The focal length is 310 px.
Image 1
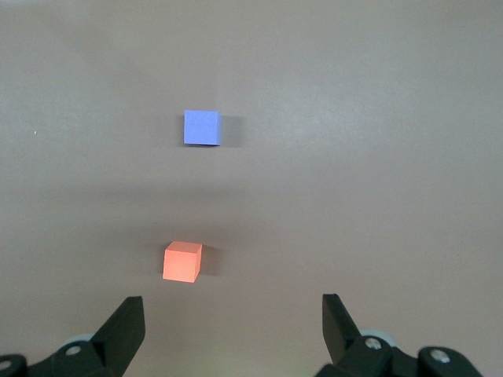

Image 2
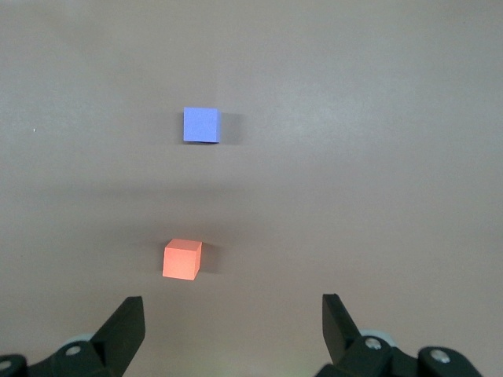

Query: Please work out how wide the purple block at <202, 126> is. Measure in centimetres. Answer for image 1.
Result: Around 6.6 cm
